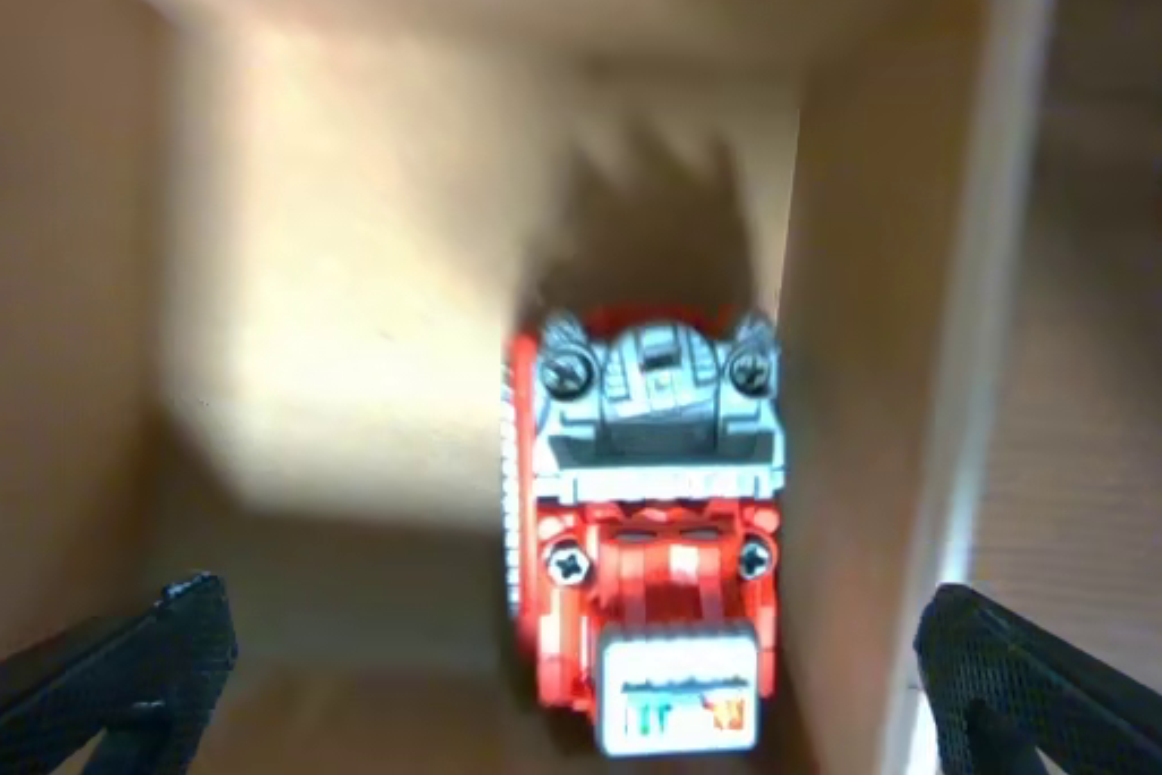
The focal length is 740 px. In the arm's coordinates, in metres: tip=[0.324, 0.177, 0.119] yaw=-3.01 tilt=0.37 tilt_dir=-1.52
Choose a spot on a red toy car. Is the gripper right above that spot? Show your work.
Red toy car: pixel (644, 576)
Spot straight below the gripper: (557, 511)
Offset right in the picture ≈ 0.018 m
Offset up in the picture ≈ -0.014 m
Picture right, in the arm's axes = (cos(yaw), sin(yaw)) = (cos(-3.01), sin(-3.01)) = (-0.991, -0.131)
Picture up, in the arm's axes = (-sin(yaw), cos(yaw)) = (0.131, -0.991)
Move = offset right * picture right + offset up * picture up = 0.018 * (-0.991, -0.131) + (-0.014) * (0.131, -0.991) = (-0.020, 0.012) m
New position = tip + move = (0.324, 0.177) + (-0.020, 0.012) = (0.304, 0.189) m
Distance to move = sqrt((-0.020)^2 + 0.012^2) = 0.023 m
Lined up (within 0.02 m)? 0.023 >= 0.02, so no
